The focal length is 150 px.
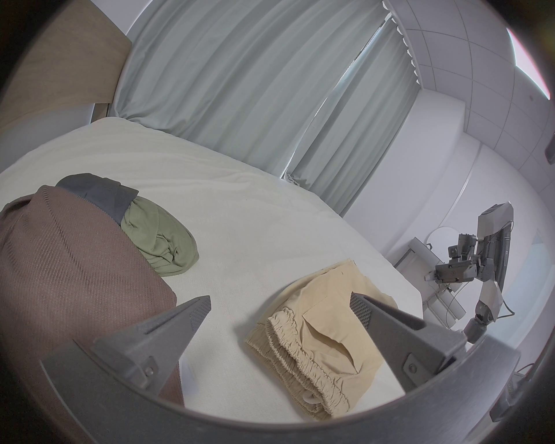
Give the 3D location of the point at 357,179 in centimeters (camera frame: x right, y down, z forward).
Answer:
(111.1, -59.8, 189.3)

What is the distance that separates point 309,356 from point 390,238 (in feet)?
7.39

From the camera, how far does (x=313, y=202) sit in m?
1.21

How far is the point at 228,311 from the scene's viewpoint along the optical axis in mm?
180

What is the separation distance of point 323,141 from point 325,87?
49.7 centimetres

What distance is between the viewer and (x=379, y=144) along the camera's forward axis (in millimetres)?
1653

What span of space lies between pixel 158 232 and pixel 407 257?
2779 millimetres

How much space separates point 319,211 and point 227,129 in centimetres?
88.3

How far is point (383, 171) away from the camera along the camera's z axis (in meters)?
1.83

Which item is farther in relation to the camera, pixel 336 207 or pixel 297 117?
pixel 336 207

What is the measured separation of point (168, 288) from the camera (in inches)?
5.77

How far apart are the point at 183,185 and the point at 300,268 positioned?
37.8 centimetres

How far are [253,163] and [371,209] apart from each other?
1749 millimetres

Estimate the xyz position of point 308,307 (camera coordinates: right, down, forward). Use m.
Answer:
(0.050, 0.140, 0.221)

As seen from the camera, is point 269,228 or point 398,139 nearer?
point 269,228

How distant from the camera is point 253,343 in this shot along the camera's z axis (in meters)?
0.14

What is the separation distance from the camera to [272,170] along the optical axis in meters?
1.33

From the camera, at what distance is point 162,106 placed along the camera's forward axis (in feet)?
2.07

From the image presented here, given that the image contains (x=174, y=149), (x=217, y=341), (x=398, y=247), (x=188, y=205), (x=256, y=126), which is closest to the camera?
(x=217, y=341)

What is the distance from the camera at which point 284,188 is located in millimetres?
1043

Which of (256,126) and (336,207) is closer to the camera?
(256,126)

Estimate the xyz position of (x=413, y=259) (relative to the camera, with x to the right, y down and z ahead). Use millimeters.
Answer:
(2145, 596, 1821)

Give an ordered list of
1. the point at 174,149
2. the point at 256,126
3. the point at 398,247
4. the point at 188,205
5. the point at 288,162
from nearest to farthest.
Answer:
1. the point at 188,205
2. the point at 174,149
3. the point at 256,126
4. the point at 288,162
5. the point at 398,247
